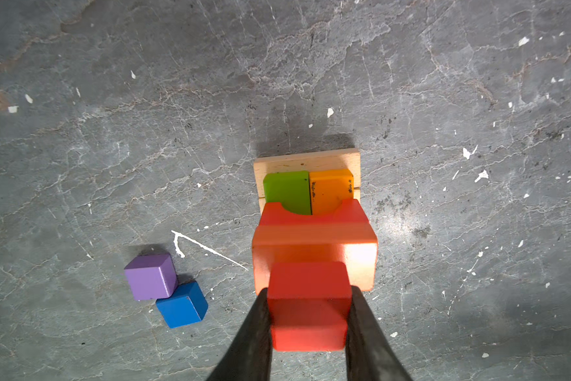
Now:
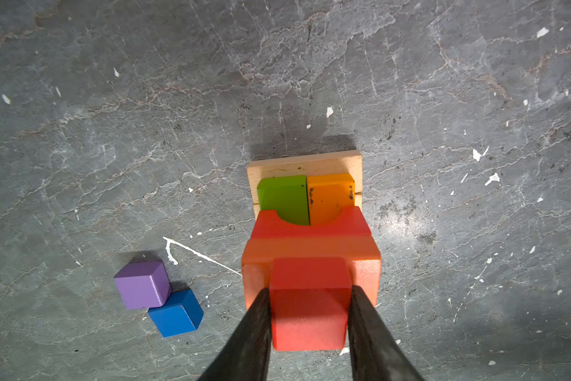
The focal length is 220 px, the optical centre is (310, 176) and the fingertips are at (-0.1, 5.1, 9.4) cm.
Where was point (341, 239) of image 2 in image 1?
[341, 227]
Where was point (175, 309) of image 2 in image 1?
[181, 300]
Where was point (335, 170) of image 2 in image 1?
[335, 166]
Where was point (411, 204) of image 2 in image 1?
[406, 200]
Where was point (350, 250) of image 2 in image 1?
[350, 236]
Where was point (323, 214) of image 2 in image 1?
[324, 206]
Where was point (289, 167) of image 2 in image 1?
[292, 163]
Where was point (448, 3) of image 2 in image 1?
[437, 14]
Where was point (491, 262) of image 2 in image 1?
[482, 255]
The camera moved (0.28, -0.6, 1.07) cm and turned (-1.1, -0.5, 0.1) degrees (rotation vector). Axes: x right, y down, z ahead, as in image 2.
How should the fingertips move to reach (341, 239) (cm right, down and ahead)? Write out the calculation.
Match in image 1: (341, 227)
Lens distortion: small
Without the rotation = (341, 227) rotated by (1.1, 0.5, -0.1) degrees = (343, 223)
Parallax in y = 223 − 239 = -16 px
Pixels from centre = 223 − 176 = 47 px
Depth = (focal length × move down − pixels from centre × move ahead) ÷ parallax = (220 × (-0.6) − 47 × 1.07) ÷ (-16) = (-132 − 50.29) ÷ (-16) = -182.29 ÷ (-16) = 11.4 cm
Right of the camera ≈ 1.6 cm
Down from the camera ≈ 3.1 cm
Offset = (right, down, depth) − fingertips = (1.6, 3.1, 11.4) − (-0.1, 5.1, 9.4) = (1.7, -2.0, 2.0) cm
Between the fingers? no
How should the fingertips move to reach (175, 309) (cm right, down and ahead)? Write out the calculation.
Match in image 1: (181, 300)
Lens distortion: small
Without the rotation = (181, 300) rotated by (1.1, 0.5, -0.1) degrees = (185, 294)
Parallax in y = 294 − 309 = -15 px
Pixels from centre = 294 − 176 = 118 px
Depth = (focal length × move down − pixels from centre × move ahead) ÷ parallax = (220 × (-0.6) − 118 × 1.07) ÷ (-15) = (-132 − 126.26) ÷ (-15) = -258.26 ÷ (-15) = 17.2 cm
Right of the camera ≈ -10.6 cm
Down from the camera ≈ 9.7 cm
Offset = (right, down, depth) − fingertips = (-10.6, 9.7, 17.2) − (-0.1, 5.1, 9.4) = (-10.5, 4.6, 7.8) cm
Between the fingers? no
